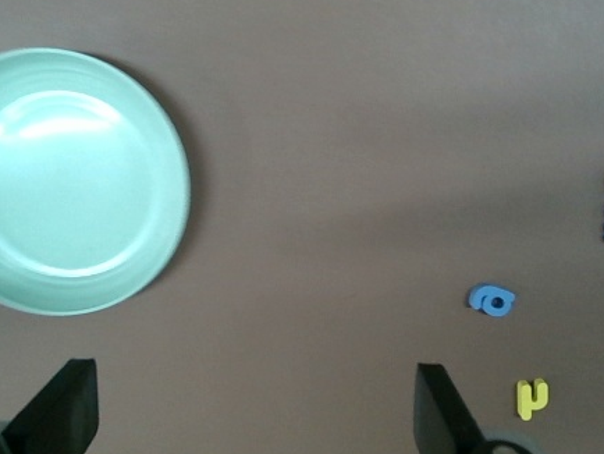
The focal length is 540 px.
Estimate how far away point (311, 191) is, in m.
0.427
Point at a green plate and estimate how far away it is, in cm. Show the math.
Location: (50, 180)
Edge pixels: (50, 49), (50, 314)
Apparent span = 314 - 49 = 265 px
Physical span ≈ 19.9 cm
Depth = focal length × physical span / apparent span = 540 × 19.9 / 265 = 40.6 cm
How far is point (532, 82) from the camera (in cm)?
42.0
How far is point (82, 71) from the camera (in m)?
0.393
